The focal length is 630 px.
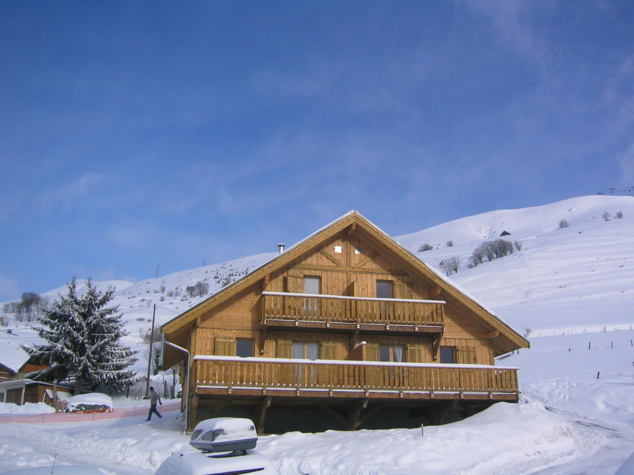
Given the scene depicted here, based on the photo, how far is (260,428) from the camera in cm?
2177

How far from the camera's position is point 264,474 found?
10539mm

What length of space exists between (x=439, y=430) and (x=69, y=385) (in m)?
33.4

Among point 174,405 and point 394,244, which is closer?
point 394,244

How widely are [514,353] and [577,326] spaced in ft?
31.7

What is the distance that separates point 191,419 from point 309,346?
548 centimetres

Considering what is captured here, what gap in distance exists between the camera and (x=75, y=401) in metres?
36.1

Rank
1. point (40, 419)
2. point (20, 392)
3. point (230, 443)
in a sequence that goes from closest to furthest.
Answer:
point (230, 443)
point (40, 419)
point (20, 392)

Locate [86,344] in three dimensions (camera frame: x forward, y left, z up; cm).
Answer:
(4250, 1559, -726)

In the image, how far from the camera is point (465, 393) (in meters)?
22.9

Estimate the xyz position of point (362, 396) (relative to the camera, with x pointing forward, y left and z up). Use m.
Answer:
(21.84, -1.58, -5.54)

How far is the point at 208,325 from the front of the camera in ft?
77.2

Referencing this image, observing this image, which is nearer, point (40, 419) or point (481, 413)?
point (481, 413)

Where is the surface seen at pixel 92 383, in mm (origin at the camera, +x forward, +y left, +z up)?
(42844, 15293, -9978)

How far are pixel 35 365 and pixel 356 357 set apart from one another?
127 feet

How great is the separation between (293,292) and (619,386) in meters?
16.8

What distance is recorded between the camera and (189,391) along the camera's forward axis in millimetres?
22078

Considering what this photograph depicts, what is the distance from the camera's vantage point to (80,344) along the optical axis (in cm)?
4266

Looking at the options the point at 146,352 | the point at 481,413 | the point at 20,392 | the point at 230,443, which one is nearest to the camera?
the point at 230,443

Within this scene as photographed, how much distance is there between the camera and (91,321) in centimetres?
4306

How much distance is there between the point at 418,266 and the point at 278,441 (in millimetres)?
9483

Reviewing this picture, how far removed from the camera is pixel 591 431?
2234 cm

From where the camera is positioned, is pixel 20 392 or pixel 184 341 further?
pixel 20 392
